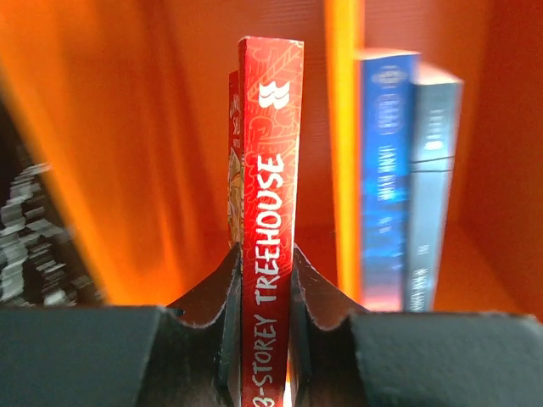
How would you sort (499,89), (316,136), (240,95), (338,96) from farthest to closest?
(316,136)
(499,89)
(338,96)
(240,95)

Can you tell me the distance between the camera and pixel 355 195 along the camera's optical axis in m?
0.180

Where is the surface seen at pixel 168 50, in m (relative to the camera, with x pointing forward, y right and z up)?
(0.326, -0.104, 0.155)

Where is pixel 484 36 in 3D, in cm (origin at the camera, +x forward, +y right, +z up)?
(31.9, 20.6, 16.5)

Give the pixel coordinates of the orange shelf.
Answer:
(153, 144)

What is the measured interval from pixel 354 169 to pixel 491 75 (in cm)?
24.9

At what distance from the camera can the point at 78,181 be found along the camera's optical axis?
0.214m

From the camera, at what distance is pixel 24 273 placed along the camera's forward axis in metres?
0.182

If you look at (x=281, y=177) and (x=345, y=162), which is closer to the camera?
(x=281, y=177)

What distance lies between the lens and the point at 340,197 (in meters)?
0.188

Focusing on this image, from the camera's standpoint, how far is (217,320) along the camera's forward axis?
61 mm

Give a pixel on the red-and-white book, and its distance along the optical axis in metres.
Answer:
[270,195], 0.096 metres

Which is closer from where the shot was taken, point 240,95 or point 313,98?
point 240,95

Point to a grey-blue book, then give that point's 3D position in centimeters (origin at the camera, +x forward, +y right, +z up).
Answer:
(433, 186), at (16.8, 8.2, 1.0)

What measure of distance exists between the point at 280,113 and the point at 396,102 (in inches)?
3.29

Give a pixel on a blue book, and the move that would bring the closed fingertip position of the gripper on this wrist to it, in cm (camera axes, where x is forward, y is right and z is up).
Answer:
(386,178), offset (2.3, 6.1, 3.4)

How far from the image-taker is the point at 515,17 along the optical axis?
278 mm

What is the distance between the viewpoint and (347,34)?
145 millimetres

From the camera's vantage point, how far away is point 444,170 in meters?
0.162

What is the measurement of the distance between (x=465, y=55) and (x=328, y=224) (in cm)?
23.9

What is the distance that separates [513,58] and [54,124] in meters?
0.361
